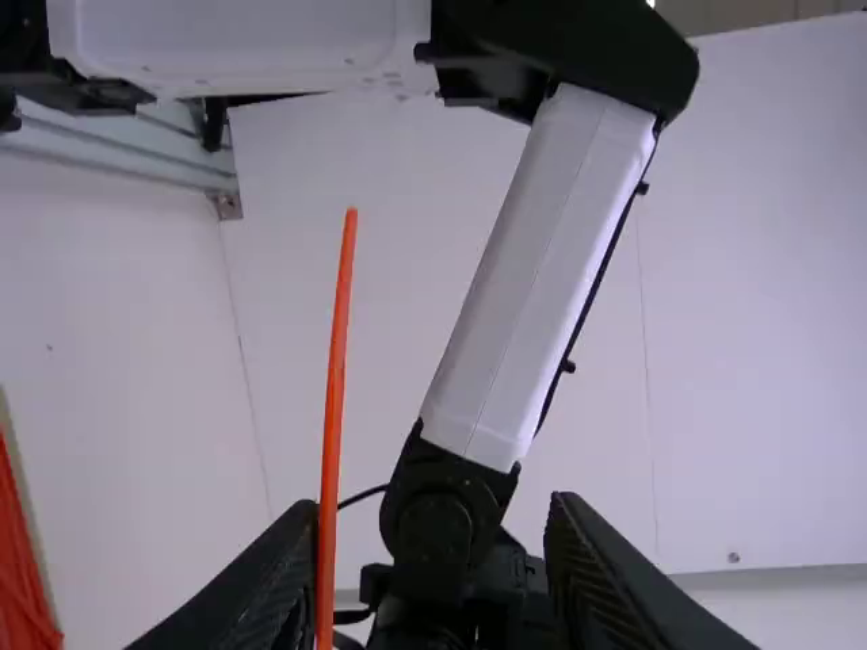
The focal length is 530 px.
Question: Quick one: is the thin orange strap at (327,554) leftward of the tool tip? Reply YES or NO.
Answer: YES

